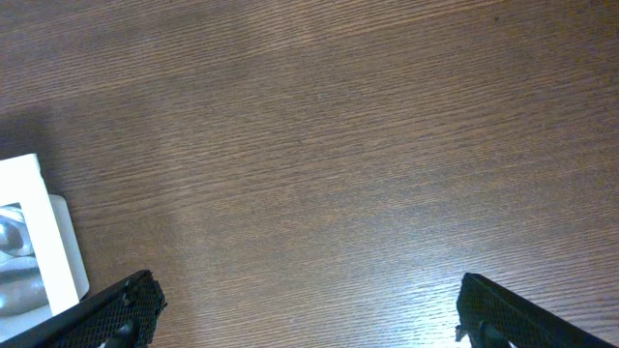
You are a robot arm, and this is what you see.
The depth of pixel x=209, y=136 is 252 millimetres.
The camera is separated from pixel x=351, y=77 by 247 millimetres.
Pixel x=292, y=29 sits 247 millimetres from the camera.
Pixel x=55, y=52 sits 253 millimetres from the camera.
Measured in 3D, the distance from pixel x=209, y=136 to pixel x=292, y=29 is 108 millimetres.
